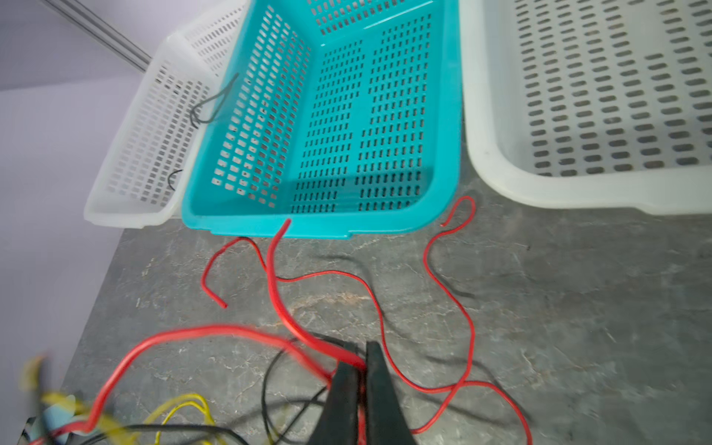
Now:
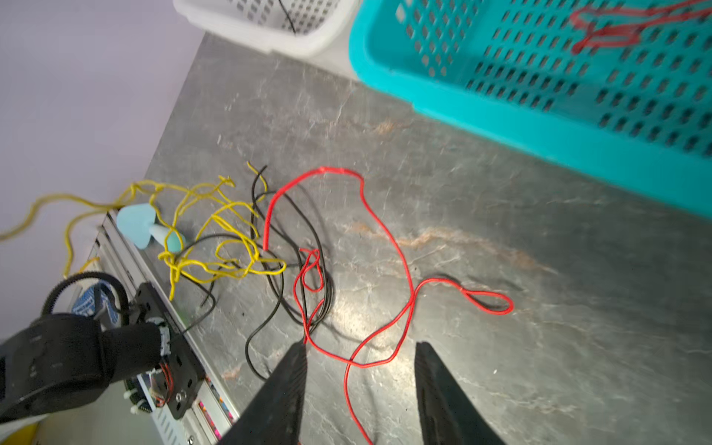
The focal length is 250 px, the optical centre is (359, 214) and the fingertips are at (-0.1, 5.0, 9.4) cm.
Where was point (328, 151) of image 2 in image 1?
[220, 276]
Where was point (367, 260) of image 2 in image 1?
[257, 352]
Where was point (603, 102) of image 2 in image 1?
[359, 183]
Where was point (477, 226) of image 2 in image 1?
[320, 287]
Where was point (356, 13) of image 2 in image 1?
[186, 186]
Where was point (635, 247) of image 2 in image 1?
[399, 260]
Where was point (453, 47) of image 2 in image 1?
[274, 181]
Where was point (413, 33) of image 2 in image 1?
[231, 186]
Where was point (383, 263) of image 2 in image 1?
[268, 349]
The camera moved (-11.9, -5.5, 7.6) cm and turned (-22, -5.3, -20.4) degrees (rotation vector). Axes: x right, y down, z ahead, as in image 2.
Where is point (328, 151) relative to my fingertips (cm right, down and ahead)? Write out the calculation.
Same point in image 1: (220, 276)
Lens distortion: small
Without the rotation = (220, 276) rotated by (22, 5.3, 20.4) degrees = (251, 133)
Disparity in x = 251 - 328 = -77 px
Pixels from centre = 251 - 359 = -108 px
Depth = (focal length * move right - pixels from centre * move ahead) / disparity = (250 * (-11.9) - (-108) * 7.6) / (-77) = (-2975 - (-820.8)) / (-77) = -2154.2 / (-77) = 28.0 cm
Right of the camera ~ -3.6 cm
Down from the camera ~ -6.6 cm
Offset = (right, down, depth) - fingertips = (-3.6, -6.6, 28.0) - (-0.1, 5.0, 9.4) = (-3.5, -11.6, 18.6) cm
Between the fingers? no
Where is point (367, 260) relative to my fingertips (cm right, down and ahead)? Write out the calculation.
Same point in image 1: (257, 352)
Lens distortion: small
Without the rotation = (257, 352) rotated by (22, 5.3, 20.4) degrees = (271, 210)
Disparity in x = 271 - 367 = -96 px
Pixels from centre = 271 - 359 = -88 px
Depth = (focal length * move right - pixels from centre * move ahead) / disparity = (250 * (-11.9) - (-88) * 7.6) / (-96) = (-2975 - (-668.8)) / (-96) = -2306.2 / (-96) = 24.0 cm
Right of the camera ~ 0.7 cm
Down from the camera ~ 4.2 cm
Offset = (right, down, depth) - fingertips = (0.7, 4.2, 24.0) - (-0.1, 5.0, 9.4) = (0.8, -0.8, 14.6) cm
Between the fingers? no
